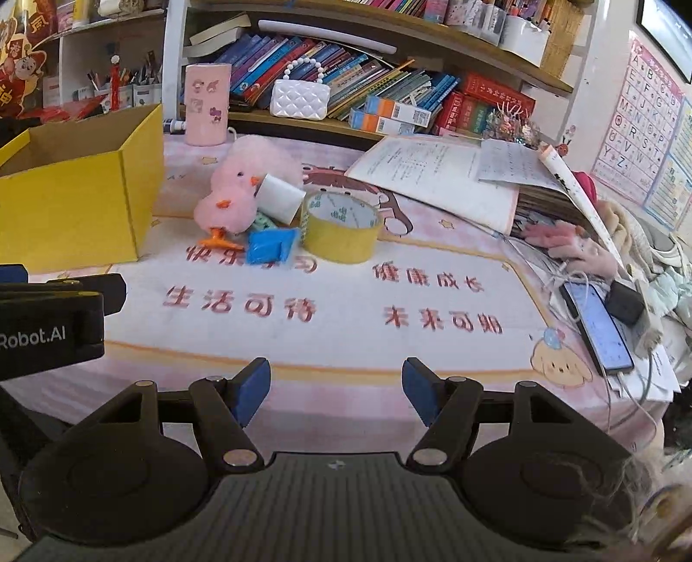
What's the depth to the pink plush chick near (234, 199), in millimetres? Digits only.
283
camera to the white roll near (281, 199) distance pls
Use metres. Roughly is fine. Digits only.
0.35
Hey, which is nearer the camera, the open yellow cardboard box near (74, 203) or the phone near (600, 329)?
open yellow cardboard box
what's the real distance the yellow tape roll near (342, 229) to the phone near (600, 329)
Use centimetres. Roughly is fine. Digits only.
36
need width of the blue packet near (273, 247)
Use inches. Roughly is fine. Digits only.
2
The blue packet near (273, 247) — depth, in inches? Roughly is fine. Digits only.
12
